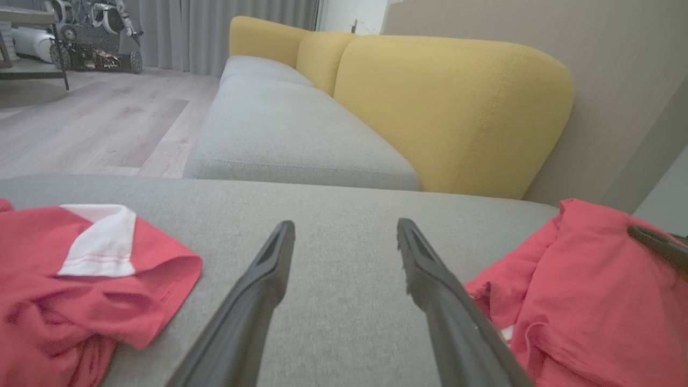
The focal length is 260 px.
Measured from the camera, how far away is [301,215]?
12.79 inches

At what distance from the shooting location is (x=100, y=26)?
2.219 m

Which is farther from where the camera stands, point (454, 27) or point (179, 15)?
point (179, 15)

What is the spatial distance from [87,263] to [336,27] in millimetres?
2819

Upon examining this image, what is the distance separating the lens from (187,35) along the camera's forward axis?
283.7cm

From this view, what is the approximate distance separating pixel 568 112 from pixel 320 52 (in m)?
1.540

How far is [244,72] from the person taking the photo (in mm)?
1467

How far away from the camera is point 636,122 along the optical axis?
0.568 metres

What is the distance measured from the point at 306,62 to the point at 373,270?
2.222m

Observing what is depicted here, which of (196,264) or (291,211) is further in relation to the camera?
(291,211)

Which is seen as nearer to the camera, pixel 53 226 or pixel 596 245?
pixel 53 226

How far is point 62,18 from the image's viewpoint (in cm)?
215.0

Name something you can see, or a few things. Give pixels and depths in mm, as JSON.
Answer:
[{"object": "yellow sofa backrest", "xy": [451, 107], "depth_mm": 668}, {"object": "garment", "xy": [580, 291], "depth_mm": 211}]

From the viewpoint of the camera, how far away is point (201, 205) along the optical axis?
305 mm

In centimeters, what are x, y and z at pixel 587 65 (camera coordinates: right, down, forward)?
(63.5, -36.8, 65.6)

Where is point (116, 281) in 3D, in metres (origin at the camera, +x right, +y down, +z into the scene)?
(-0.159, 0.053, 0.177)

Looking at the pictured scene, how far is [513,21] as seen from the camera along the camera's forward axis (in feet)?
2.787

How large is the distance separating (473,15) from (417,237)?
1.273 metres
